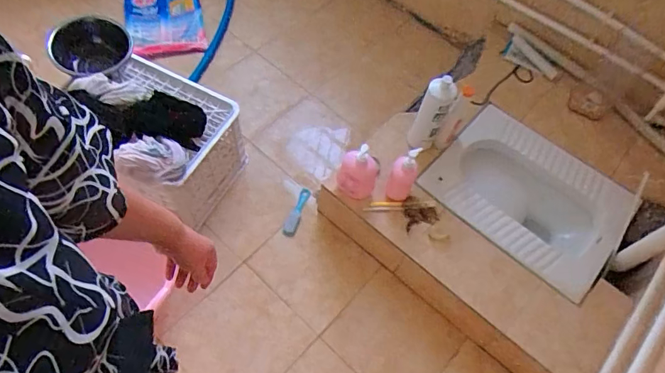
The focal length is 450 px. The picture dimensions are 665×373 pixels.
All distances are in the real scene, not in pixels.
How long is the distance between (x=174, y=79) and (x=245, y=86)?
1.271 ft

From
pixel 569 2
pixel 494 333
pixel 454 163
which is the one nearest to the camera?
pixel 494 333

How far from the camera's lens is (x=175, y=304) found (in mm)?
1244

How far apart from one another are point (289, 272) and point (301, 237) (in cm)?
11.9

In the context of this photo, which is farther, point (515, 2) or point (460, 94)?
point (515, 2)

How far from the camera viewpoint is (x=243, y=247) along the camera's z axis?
1356 millimetres

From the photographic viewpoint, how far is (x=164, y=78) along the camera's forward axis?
134.1 cm

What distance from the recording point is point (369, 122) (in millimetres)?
1566

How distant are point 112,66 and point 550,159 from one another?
4.459 ft

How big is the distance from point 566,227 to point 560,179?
149mm

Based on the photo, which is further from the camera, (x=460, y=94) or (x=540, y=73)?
(x=540, y=73)

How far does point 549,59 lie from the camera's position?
1.538 meters

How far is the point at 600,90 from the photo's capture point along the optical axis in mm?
1486

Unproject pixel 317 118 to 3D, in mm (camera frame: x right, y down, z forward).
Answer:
(-56, -245, 1605)

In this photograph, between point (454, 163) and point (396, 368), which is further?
point (454, 163)

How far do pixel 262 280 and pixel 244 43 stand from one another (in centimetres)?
96.1

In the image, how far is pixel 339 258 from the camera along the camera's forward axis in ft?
4.402

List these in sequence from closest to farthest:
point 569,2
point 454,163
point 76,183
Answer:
1. point 76,183
2. point 454,163
3. point 569,2

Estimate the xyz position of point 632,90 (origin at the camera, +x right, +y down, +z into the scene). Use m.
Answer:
(0.942, -0.302, 1.439)

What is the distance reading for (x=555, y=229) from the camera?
138.5 cm

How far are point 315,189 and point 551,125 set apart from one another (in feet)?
2.651

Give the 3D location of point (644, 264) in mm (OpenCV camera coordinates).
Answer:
(842, 210, 1233)

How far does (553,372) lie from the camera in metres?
1.093
